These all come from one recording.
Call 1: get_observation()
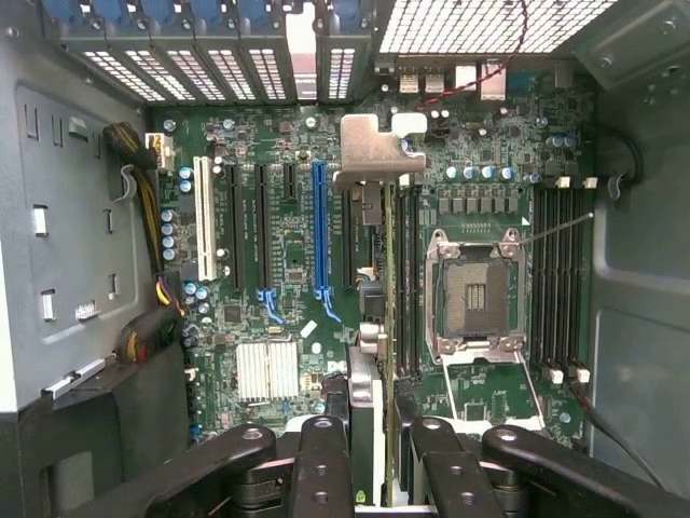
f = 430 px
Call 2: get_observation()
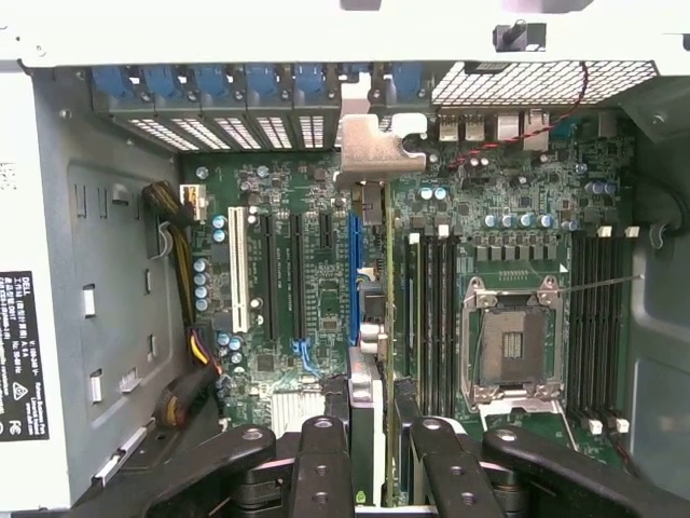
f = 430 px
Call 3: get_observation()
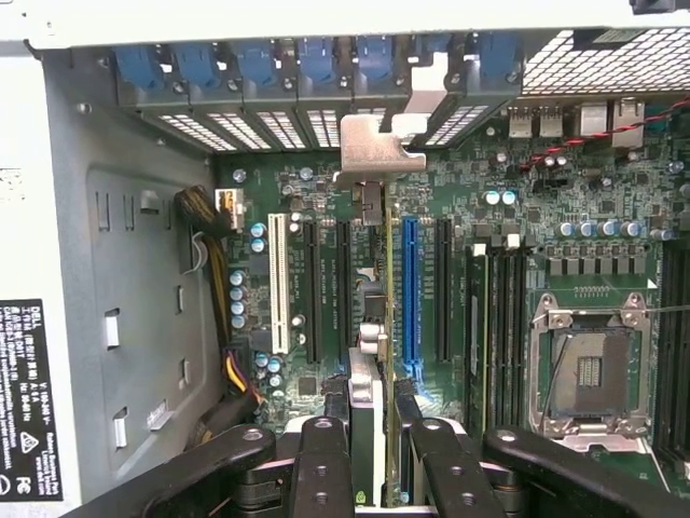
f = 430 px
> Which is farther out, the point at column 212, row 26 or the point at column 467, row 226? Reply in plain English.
It's the point at column 467, row 226.
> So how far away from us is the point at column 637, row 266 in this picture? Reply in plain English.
Roughly 25.9 centimeters.
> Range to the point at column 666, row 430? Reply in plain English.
The depth is 27.1 centimeters.
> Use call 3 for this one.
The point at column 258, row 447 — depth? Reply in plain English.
I'd say 9.5 centimeters.
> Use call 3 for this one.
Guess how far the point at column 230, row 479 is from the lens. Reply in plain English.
Roughly 9.1 centimeters.
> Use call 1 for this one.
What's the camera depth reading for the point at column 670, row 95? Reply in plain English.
I'd say 24.7 centimeters.
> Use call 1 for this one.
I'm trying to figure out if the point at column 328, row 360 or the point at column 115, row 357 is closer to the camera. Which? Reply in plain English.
Pretty sure it's the point at column 115, row 357.
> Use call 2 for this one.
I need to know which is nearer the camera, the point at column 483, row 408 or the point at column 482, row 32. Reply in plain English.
Looks like the point at column 482, row 32.
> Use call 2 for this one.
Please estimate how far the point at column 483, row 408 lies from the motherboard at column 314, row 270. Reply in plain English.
I get 15.8 centimeters.
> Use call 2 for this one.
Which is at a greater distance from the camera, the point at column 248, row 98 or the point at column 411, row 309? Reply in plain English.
My answer is the point at column 411, row 309.
